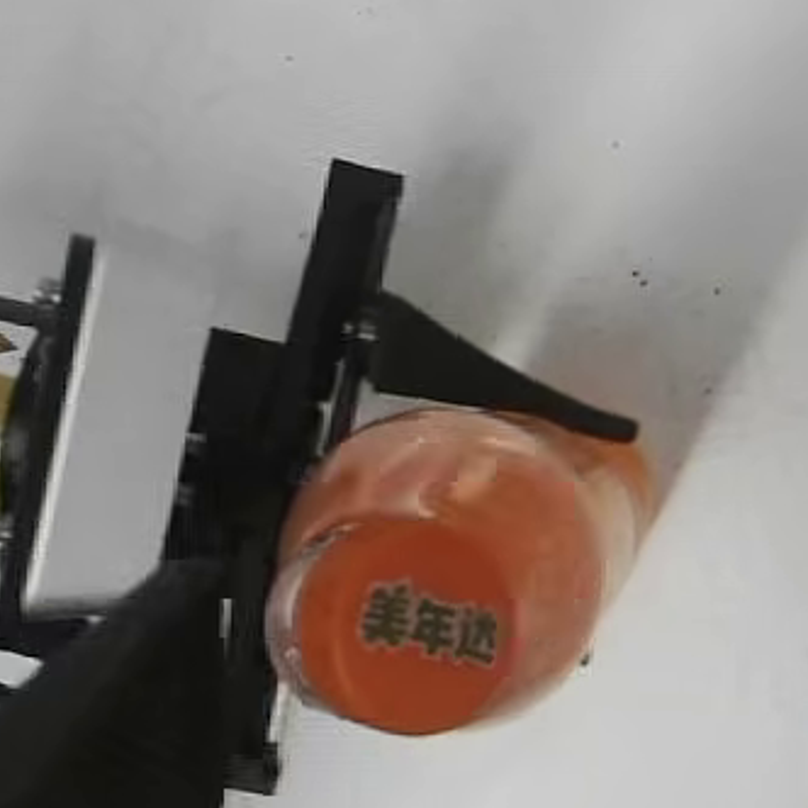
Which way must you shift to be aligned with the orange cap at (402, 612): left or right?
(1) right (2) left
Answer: 2
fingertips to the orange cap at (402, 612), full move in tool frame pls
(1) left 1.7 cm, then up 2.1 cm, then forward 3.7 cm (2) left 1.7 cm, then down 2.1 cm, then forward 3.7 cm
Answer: 2
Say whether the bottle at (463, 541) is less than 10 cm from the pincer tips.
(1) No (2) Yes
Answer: 2
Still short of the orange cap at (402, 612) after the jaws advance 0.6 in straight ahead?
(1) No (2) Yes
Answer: 2
